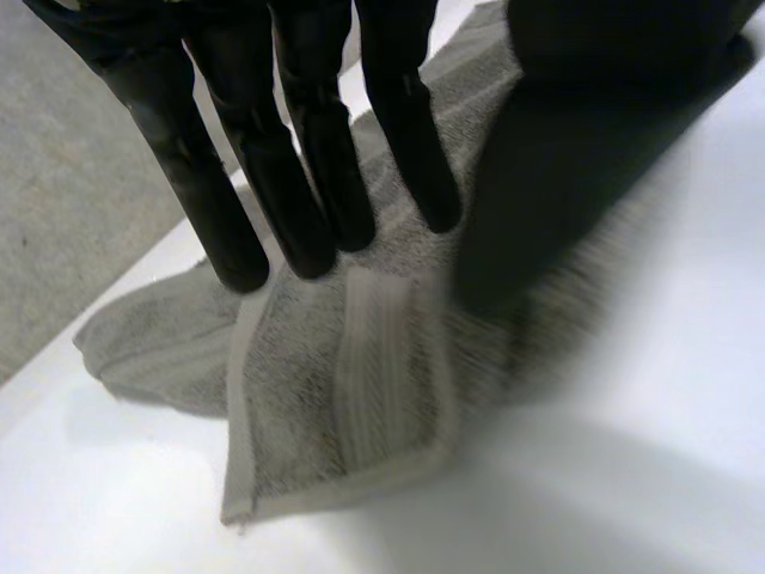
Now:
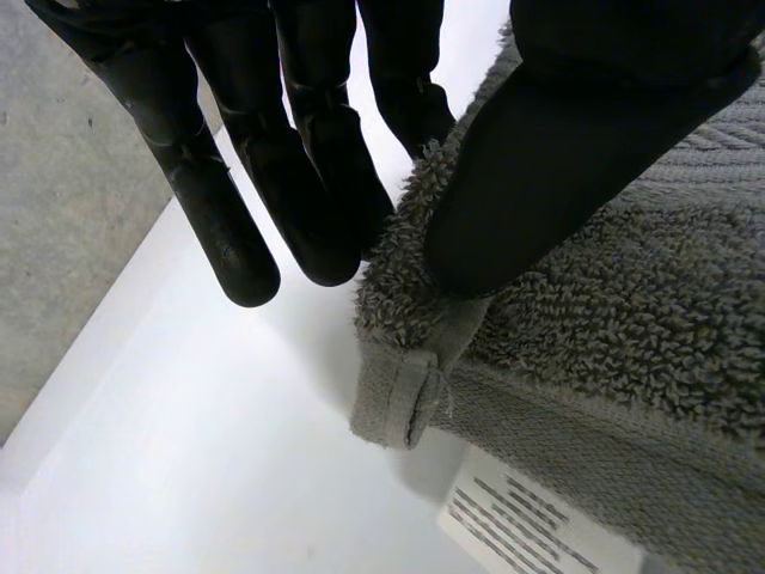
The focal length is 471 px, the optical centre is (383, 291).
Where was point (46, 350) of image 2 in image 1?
out of view
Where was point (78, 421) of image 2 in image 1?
out of view
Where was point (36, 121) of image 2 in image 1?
out of view
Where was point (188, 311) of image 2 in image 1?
[51, 433]
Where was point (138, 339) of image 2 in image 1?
[5, 446]
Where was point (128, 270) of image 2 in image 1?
[26, 370]
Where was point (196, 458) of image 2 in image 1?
out of view
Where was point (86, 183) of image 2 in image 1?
[7, 291]
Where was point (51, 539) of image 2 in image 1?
out of view
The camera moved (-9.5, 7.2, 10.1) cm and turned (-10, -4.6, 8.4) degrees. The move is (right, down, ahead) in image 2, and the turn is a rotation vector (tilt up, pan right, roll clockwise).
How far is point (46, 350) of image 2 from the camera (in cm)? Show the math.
In image 1: out of view, so can't triangulate
Estimated depth ≈ 47.2 cm
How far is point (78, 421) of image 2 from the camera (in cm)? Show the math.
In image 1: out of view, so can't triangulate
Estimated depth ≈ 36.8 cm
